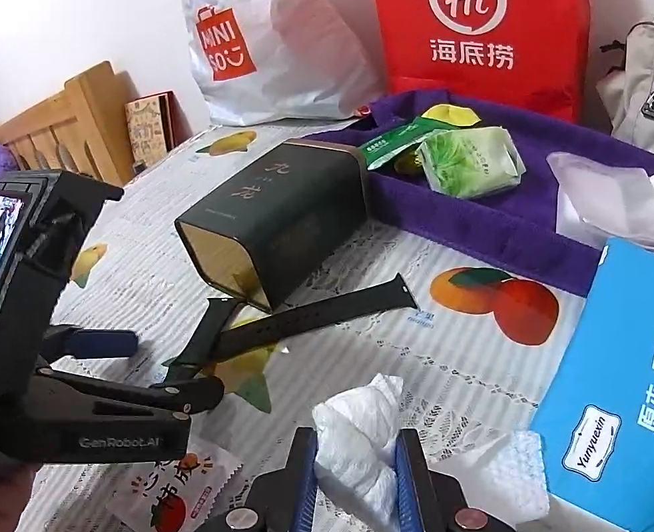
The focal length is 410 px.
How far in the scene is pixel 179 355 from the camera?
0.253 metres

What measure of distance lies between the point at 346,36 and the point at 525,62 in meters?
0.217

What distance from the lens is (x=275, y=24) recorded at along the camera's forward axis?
40.2 cm

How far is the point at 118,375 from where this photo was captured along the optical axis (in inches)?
9.83

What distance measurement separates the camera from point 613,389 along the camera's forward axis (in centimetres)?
12.2

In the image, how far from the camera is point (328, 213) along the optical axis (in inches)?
11.00

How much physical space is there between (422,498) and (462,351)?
0.155 meters

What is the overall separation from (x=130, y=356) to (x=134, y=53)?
0.853m

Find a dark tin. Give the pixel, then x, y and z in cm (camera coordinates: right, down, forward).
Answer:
(275, 217), at (-3.1, -3.0, 24.5)

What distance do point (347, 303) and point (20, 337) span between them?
19.1cm

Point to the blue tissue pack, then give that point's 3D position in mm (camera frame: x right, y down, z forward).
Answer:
(648, 397), at (122, 44, 114)

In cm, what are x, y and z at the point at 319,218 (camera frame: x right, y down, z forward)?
(-0.5, -3.2, 27.4)

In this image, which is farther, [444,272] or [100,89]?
[100,89]

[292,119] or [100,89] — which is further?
[100,89]

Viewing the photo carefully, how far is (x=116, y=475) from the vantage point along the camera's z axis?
192 mm

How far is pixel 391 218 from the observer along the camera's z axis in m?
0.311

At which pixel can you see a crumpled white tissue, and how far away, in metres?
[361,443], 0.107 metres

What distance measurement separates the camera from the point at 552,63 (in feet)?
1.106

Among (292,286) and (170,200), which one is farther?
(170,200)

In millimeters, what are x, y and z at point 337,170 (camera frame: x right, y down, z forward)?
(6, -66, 278)
